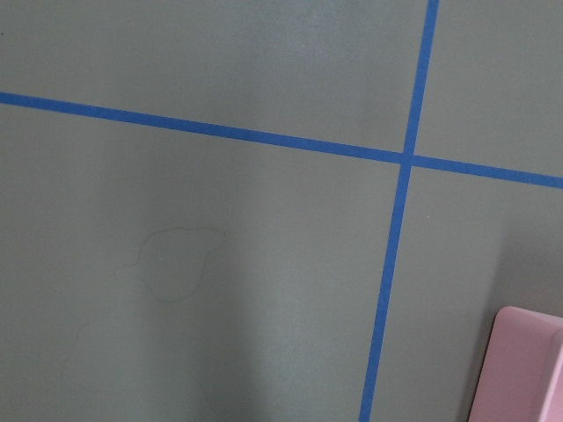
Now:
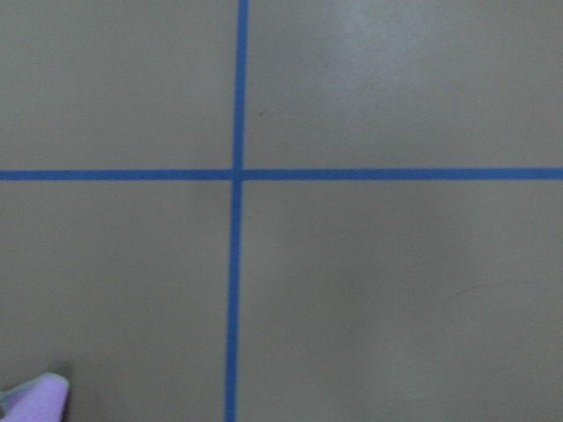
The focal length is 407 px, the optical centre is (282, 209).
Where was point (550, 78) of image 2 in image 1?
[280, 46]
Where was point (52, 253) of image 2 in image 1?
out of view
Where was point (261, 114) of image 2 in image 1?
[3, 35]
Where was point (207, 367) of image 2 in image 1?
out of view
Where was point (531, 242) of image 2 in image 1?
[235, 195]
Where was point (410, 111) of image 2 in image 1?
[148, 56]
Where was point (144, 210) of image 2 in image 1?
out of view
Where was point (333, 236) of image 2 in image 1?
[60, 168]
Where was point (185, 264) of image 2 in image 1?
out of view
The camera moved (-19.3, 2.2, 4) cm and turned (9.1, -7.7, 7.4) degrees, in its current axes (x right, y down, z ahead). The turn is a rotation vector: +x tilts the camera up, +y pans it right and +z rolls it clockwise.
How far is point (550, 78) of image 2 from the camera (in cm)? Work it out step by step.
Same point in image 1: (280, 46)
Lens distortion: small
Corrected for the turn = (280, 46) rotated by (-9.1, 7.7, -7.4) degrees = (318, 114)
Shift in x = 318 - 550 = -232 px
Pixels from centre = 318 - 282 = 36 px
Depth = (focal length * move right - pixels from centre * move ahead) / shift = (407 * (-19.3) - 36 * 4) / (-232) = (-7855.1 - 144) / (-232) = -7999.1 / (-232) = 34.5 cm
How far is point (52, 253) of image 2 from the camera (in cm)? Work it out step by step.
Same point in image 1: out of view, so can't triangulate
Depth by eye: about 37.8 cm
